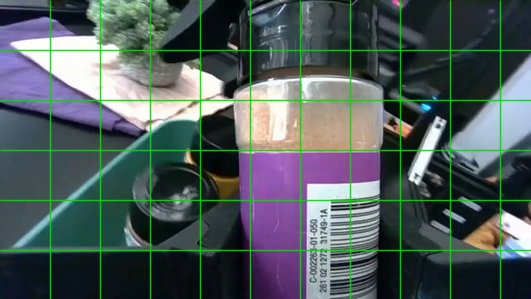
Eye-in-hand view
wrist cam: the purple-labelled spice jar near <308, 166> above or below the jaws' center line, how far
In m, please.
Up 0.029 metres

